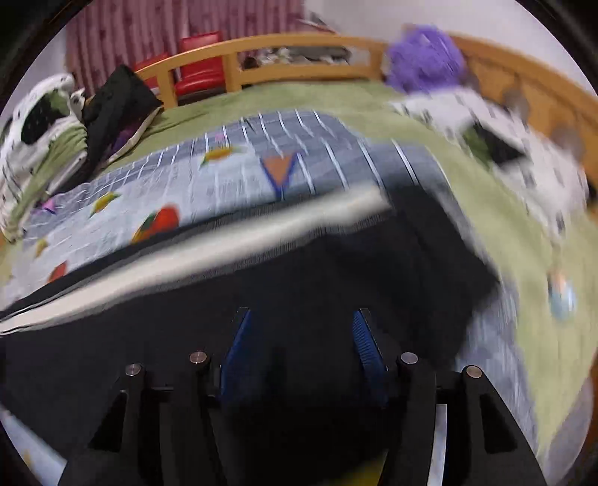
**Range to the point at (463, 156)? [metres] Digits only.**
0.411

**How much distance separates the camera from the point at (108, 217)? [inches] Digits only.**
11.1

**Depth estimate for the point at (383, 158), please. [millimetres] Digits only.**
272

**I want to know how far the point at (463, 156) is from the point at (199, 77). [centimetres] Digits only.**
176.3

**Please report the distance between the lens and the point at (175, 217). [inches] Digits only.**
10.8

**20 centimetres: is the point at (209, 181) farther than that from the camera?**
Yes.

